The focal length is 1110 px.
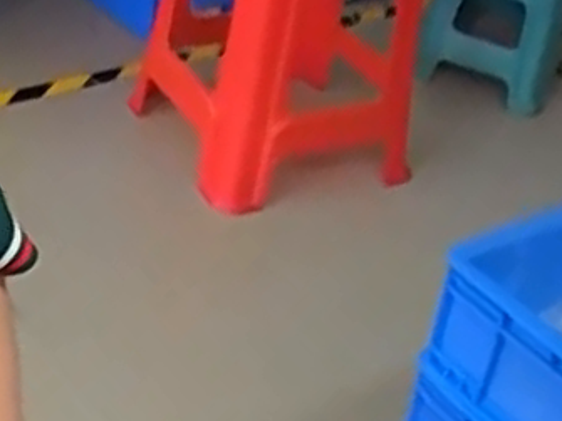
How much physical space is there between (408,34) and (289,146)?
0.301 metres

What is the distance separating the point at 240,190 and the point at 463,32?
670mm

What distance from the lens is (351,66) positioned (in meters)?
1.951

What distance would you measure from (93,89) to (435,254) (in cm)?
68.3

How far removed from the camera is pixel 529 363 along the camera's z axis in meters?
0.793

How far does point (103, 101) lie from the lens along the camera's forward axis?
2033mm

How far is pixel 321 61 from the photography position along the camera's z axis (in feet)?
6.624

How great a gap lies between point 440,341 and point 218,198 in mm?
891

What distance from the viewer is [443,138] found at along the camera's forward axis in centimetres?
208.8

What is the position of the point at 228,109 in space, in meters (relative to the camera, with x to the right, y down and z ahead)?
(-0.080, -0.154, 1.687)

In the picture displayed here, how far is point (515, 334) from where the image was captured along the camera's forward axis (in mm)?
795

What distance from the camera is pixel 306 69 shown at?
205.6 centimetres

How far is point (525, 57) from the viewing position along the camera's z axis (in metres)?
2.080

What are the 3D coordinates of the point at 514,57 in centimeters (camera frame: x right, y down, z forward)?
(43.3, -28.5, 207.8)

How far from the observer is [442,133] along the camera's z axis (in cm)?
207.9

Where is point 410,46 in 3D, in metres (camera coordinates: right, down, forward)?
(0.213, -0.273, 1.840)
